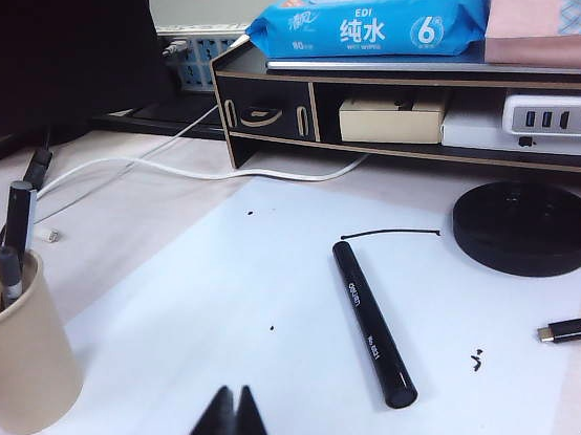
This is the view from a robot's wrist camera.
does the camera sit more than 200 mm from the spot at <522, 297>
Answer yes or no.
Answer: Yes.
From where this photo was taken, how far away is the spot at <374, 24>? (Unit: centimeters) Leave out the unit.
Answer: 38.2
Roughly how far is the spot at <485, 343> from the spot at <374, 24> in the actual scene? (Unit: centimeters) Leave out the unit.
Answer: 25.2
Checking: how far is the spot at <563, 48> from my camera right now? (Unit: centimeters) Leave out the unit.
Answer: 31.9
